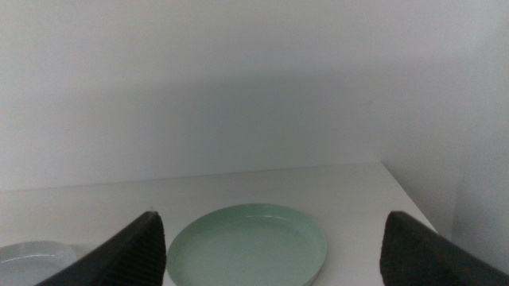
### Ignoring left-right and up-down, how far ahead of the fingers along the tool axis is the mint bowl located at (247, 245)?
It's 281 mm.

### In the gripper's own coordinates, how far up or down is the mint bowl located at (247, 245) from its approach axis?
The mint bowl located at (247, 245) is 210 mm down.

### To grab the mint bowl located at (247, 245), do I steer left or right?
It's left for the mint bowl located at (247, 245).

